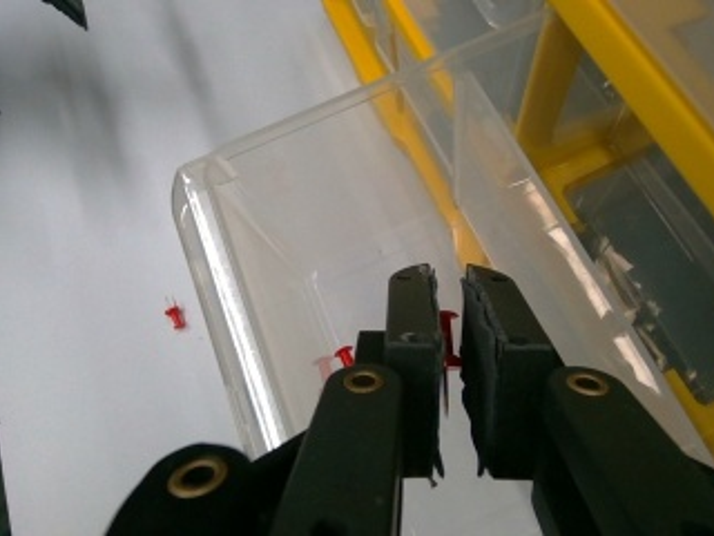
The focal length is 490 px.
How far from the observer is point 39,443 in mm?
305

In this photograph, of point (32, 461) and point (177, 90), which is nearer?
point (32, 461)

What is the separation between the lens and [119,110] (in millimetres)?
394

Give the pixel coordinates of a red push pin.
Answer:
[449, 338]

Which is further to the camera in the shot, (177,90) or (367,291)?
(177,90)

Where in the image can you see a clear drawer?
(264, 213)

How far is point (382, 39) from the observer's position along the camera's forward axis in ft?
0.845

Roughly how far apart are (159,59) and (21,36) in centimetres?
13.2

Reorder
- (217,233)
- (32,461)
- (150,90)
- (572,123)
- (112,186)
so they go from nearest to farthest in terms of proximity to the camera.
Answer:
1. (217,233)
2. (572,123)
3. (32,461)
4. (112,186)
5. (150,90)

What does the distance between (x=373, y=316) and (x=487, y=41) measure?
0.671 ft

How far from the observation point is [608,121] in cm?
17.5

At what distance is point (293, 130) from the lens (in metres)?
0.119

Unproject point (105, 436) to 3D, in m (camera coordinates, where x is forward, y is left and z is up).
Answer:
(0.300, 0.148, -0.100)

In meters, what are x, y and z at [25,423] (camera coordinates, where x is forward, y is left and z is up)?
(0.311, 0.199, -0.094)

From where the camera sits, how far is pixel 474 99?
12.1 centimetres

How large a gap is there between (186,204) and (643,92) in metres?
0.102

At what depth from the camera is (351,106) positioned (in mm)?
120

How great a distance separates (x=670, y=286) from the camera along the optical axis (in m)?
0.170

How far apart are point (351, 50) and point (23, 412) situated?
0.321 m
